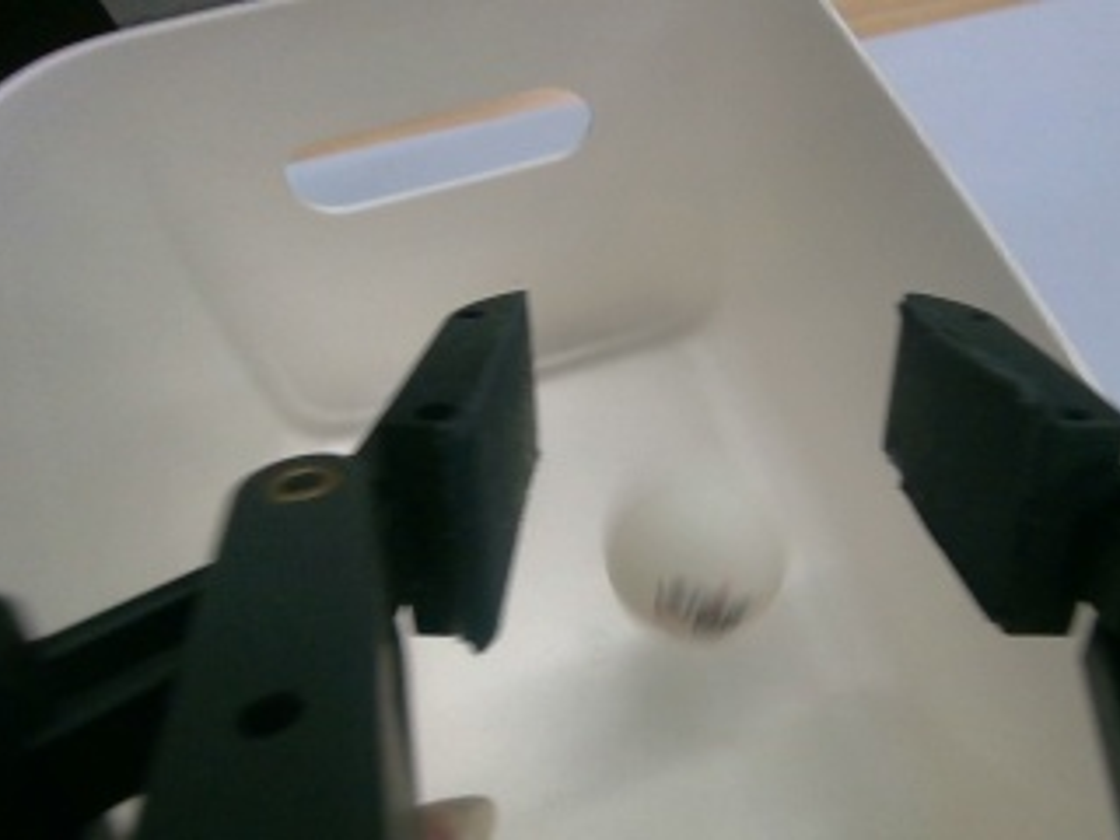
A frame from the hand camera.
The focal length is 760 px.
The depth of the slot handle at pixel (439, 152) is 33.9 cm.
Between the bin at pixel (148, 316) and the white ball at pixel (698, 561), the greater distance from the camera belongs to the white ball.
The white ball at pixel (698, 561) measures 6.0 cm across.
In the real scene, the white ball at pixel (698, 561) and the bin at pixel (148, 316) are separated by 17.4 cm, point to point.
